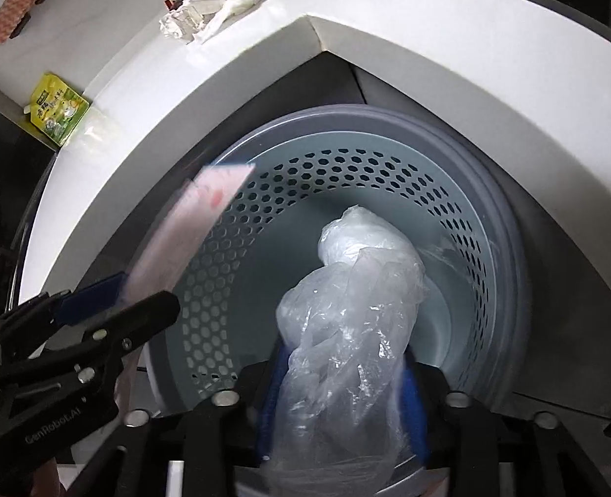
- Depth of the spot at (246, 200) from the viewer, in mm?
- 265 millimetres.
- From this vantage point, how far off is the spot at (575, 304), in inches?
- Its depth is about 3.8 inches.
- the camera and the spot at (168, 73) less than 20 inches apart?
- Yes
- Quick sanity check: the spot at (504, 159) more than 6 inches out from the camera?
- No
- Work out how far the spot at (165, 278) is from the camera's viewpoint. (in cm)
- It's roughly 16.2 centimetres from the lens.
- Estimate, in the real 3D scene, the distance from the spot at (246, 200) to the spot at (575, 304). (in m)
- Close to 0.253 metres.
